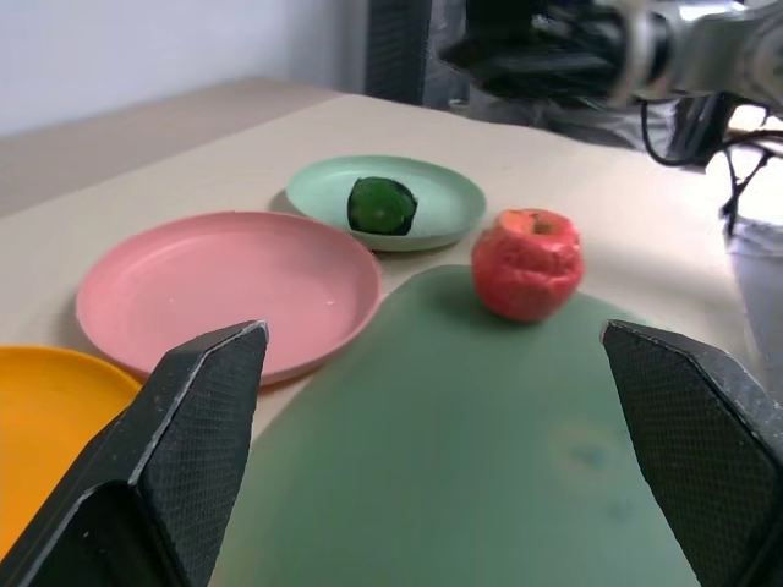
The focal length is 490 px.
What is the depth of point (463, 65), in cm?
30.8
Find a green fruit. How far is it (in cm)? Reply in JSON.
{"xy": [381, 206], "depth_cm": 38.3}
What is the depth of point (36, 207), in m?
0.436
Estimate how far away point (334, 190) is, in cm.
49.8
